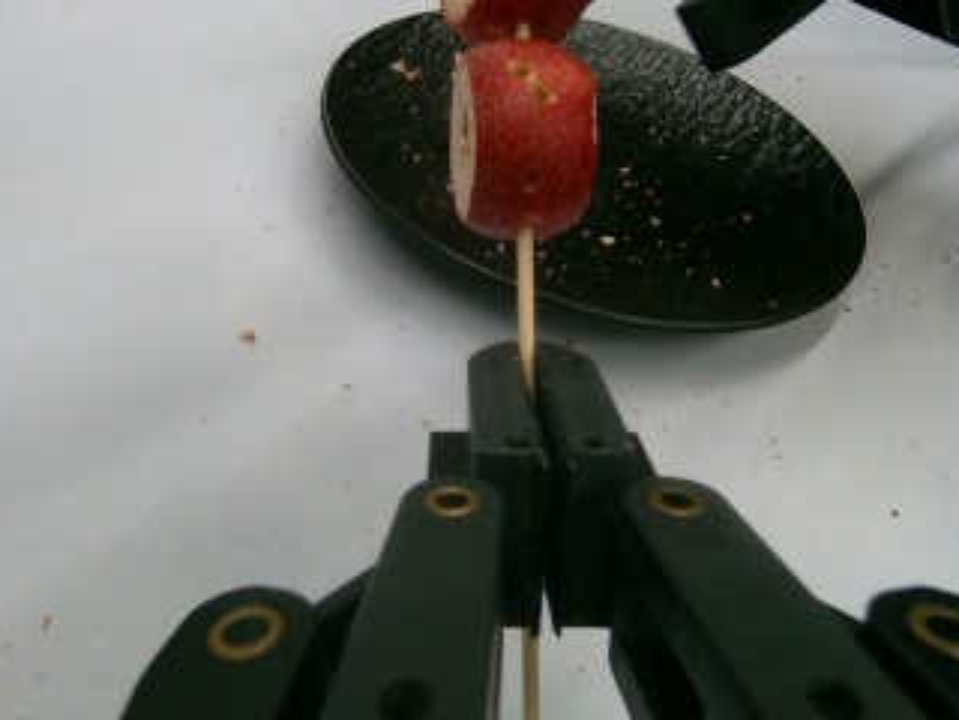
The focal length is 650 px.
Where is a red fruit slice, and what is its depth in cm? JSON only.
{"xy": [522, 109], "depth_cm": 9.0}
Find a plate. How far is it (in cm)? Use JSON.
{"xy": [717, 238], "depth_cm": 23.7}
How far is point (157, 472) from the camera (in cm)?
15.3
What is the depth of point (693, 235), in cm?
23.7
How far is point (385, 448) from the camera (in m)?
0.168
